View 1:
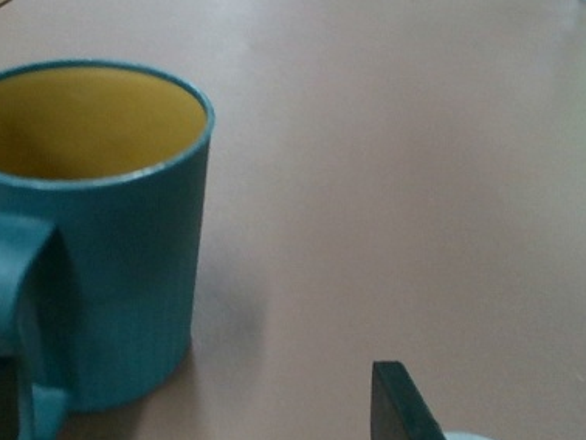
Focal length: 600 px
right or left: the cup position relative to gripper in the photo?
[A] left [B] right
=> [A]
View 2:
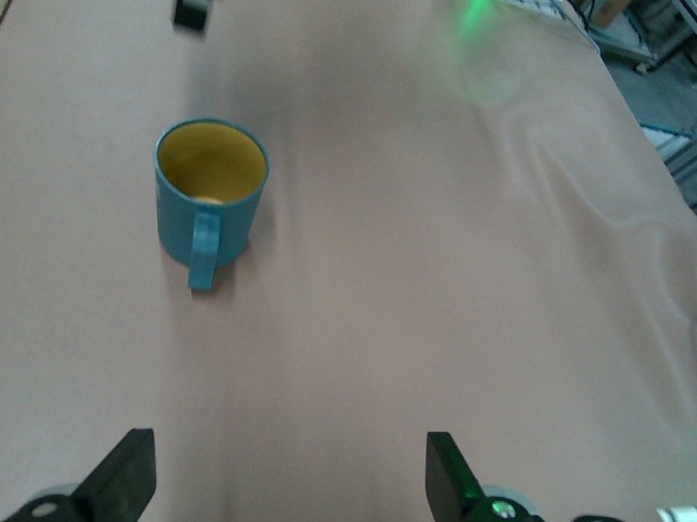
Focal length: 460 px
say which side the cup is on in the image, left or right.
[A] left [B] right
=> [A]
